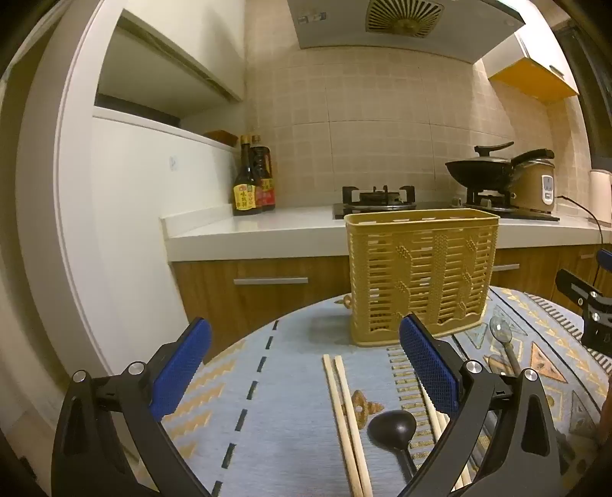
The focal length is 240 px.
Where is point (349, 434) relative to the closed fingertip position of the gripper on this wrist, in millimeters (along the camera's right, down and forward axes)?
(36, 115, 19)

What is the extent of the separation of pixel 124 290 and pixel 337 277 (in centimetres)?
38.4

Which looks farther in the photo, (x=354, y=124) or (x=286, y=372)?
(x=354, y=124)

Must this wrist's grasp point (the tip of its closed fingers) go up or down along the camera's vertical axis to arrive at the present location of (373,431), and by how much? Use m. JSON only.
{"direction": "down", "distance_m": 0.112}

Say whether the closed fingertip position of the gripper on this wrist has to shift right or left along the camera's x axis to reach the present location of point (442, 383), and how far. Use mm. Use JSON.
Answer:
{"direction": "right", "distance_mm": 48}

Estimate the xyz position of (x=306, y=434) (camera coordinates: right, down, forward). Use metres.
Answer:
(0.001, 0.151, 0.155)

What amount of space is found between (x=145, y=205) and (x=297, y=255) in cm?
31.2

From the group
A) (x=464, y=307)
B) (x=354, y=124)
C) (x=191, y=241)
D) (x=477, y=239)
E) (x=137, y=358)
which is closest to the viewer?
(x=477, y=239)

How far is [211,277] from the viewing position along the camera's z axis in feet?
1.485

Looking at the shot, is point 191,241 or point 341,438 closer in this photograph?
point 341,438

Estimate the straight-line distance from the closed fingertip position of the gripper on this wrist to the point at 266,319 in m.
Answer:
0.359

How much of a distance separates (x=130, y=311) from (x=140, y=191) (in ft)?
0.734

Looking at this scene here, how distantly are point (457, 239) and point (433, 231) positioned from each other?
0.033 m

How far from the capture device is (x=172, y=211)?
463 mm

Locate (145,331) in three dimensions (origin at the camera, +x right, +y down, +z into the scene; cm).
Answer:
(-30.1, 14.6, 35.2)

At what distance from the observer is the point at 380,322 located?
252 mm

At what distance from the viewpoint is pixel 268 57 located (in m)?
0.800

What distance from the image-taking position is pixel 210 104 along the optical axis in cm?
82.3

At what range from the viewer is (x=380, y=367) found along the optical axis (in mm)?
223

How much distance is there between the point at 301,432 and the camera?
0.157 m

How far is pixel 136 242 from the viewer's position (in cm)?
34.9

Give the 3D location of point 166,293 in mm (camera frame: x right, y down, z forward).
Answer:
(-294, 85, 432)

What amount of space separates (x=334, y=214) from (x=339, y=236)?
12.7cm

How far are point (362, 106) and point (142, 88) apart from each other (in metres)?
0.863

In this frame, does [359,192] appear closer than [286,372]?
No

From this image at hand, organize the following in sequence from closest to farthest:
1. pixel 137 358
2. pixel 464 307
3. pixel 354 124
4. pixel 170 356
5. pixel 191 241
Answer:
pixel 170 356
pixel 464 307
pixel 137 358
pixel 191 241
pixel 354 124

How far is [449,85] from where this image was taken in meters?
0.737
